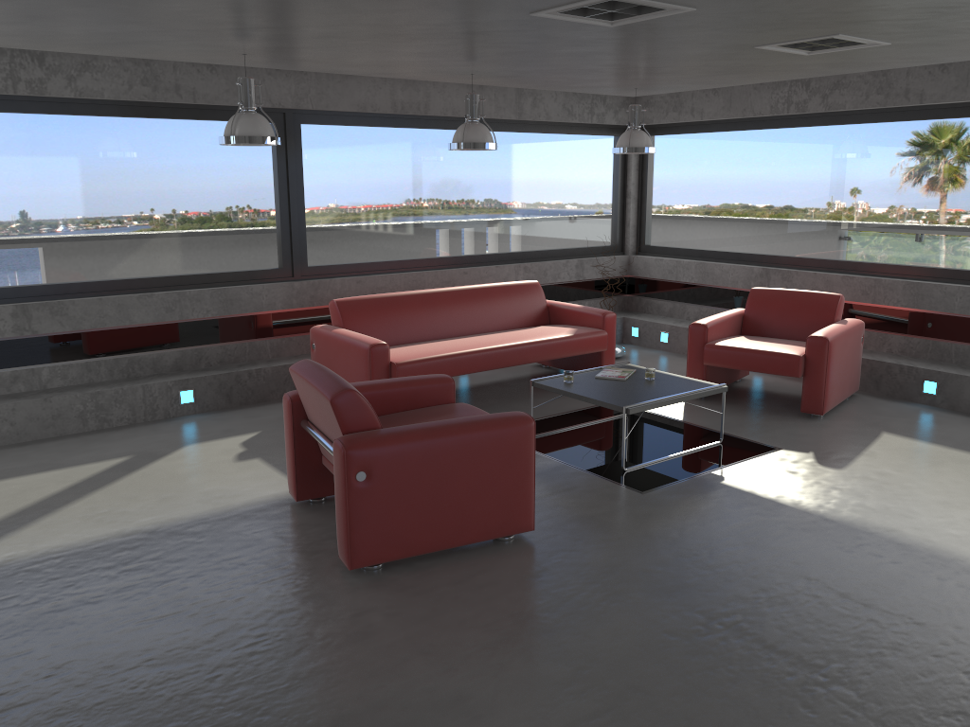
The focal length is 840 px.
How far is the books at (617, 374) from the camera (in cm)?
628.6
